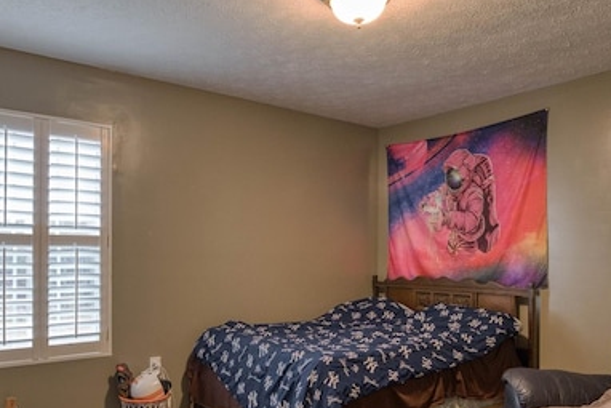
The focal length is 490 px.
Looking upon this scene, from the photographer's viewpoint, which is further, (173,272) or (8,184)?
(173,272)

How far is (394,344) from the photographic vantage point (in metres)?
3.06

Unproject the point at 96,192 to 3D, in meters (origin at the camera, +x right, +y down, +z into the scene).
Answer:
(-1.41, -0.07, 3.26)

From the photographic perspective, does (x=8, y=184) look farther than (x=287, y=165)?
No

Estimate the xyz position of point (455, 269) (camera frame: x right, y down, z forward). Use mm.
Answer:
(1267, 576, 4287)

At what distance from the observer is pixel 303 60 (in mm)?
3307

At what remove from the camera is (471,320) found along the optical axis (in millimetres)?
3561

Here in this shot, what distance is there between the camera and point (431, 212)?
4507 mm

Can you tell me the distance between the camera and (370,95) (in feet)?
13.2

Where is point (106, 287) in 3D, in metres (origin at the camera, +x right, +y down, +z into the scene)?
(-1.36, 0.57, 3.23)

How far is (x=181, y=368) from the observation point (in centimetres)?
353

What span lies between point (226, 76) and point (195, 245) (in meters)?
1.25

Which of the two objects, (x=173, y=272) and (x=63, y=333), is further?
(x=173, y=272)

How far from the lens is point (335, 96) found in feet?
13.4

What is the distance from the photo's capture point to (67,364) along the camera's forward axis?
120 inches

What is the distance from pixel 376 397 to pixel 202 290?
1604mm

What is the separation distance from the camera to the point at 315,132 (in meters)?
4.60

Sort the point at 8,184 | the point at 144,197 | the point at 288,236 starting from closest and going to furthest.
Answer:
the point at 8,184
the point at 144,197
the point at 288,236

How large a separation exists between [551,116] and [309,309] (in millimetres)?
2423

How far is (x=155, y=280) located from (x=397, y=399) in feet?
6.07

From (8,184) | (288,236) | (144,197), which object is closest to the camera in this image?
(8,184)

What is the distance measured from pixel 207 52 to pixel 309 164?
1623 millimetres

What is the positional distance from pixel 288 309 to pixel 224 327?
2.69 ft
